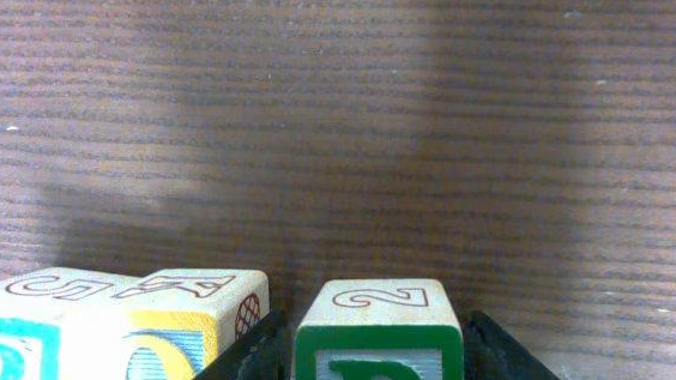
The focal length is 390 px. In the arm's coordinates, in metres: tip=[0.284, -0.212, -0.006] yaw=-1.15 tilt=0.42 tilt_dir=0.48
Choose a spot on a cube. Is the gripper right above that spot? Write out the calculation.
Cube: at (16, 363)
Where the gripper would land: (368, 333)
Error right in the image ≈ -0.066 m
Error up in the image ≈ 0.002 m
Image right, in the arm's axes = (cos(yaw), sin(yaw)) = (cos(-1.15), sin(-1.15)) = (0.408, -0.913)
Image up, in the arm's axes = (-sin(yaw), cos(yaw)) = (0.913, 0.408)
Move = error right · image right + error up · image up = -0.066 · (0.408, -0.913) + 0.002 · (0.913, 0.408) = (-0.025, 0.061) m
Target = tip + move = (0.284, -0.212) + (-0.025, 0.061) = (0.259, -0.151) m
Length of the move = √((-0.025)² + 0.061²) = 0.066 m
Lined up (within 0.02 m)? 0.066 ≥ 0.02, so no
